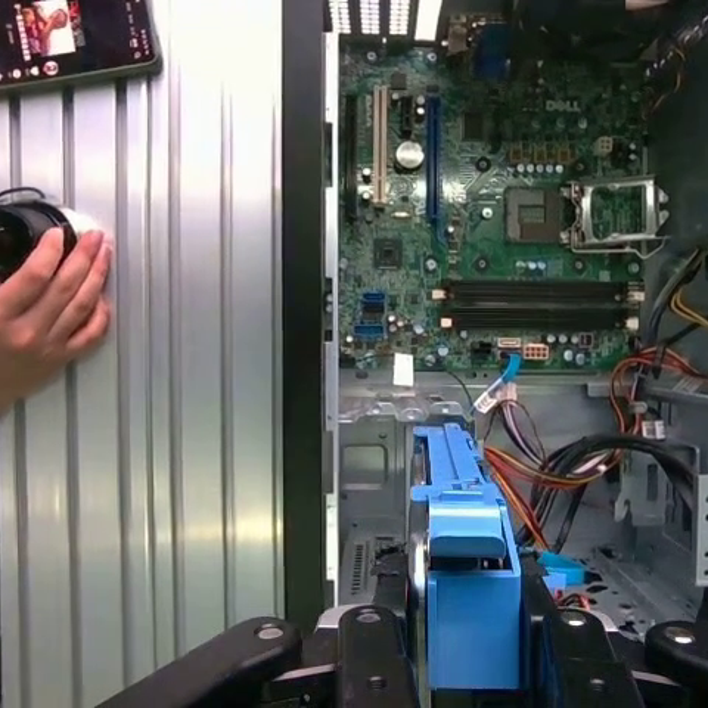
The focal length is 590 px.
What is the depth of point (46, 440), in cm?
44.4
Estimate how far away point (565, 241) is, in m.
0.447
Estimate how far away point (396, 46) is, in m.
0.437
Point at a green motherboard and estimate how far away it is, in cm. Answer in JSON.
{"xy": [460, 276], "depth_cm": 44.4}
